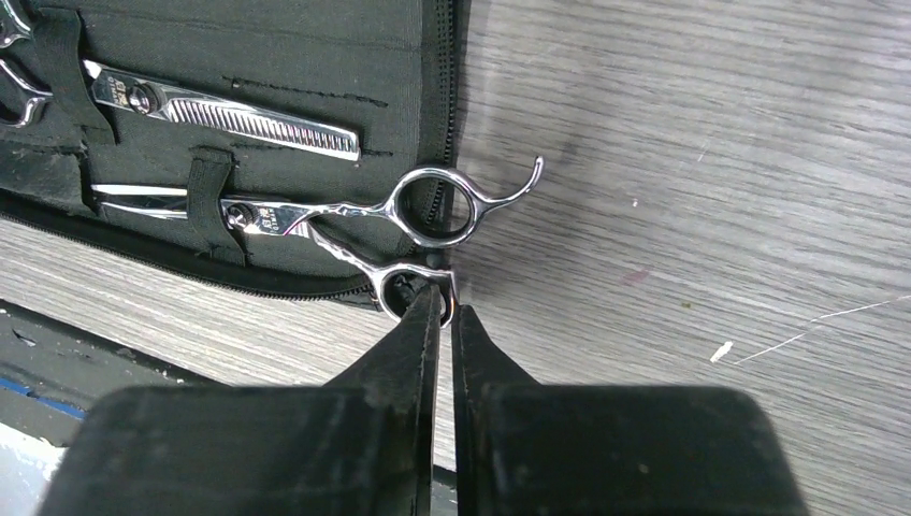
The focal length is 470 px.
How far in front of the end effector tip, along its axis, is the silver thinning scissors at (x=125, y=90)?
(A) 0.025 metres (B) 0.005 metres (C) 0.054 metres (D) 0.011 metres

C

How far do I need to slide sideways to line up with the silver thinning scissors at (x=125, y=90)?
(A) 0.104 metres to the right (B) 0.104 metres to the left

B

